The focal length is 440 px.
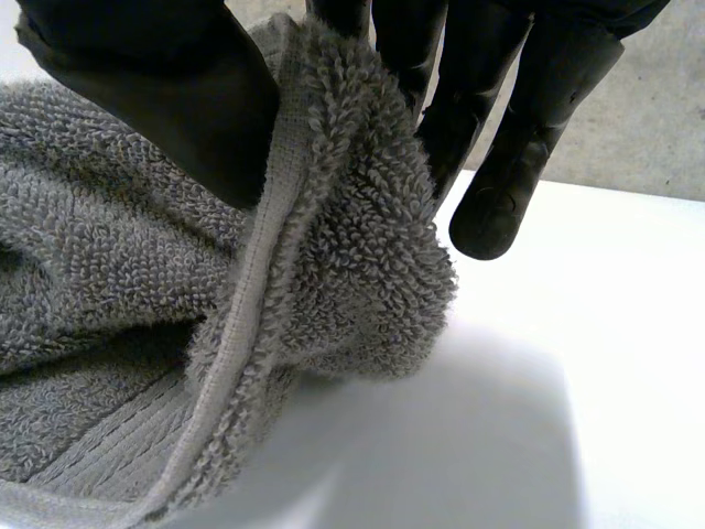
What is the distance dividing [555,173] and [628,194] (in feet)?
0.307

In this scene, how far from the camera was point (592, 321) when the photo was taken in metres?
0.348

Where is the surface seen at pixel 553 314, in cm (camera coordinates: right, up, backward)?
(16.8, -4.4, -35.5)

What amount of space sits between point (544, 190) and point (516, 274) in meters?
0.225

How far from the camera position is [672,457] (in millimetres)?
256

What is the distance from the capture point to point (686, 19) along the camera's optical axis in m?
0.496

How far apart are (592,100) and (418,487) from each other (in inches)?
21.00

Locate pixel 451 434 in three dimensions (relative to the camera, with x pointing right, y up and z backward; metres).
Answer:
(0.064, -0.109, -0.270)

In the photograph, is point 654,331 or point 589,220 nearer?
point 654,331

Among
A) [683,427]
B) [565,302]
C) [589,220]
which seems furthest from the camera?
[589,220]

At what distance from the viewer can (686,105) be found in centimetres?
52.2

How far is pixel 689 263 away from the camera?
0.414 meters

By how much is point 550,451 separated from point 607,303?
16.5 cm

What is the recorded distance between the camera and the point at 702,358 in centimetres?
31.4

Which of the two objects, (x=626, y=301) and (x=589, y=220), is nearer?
(x=626, y=301)

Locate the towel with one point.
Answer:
(111, 277)

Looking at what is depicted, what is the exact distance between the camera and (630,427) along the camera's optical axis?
0.271m

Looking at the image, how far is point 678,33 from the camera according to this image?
1.650 ft
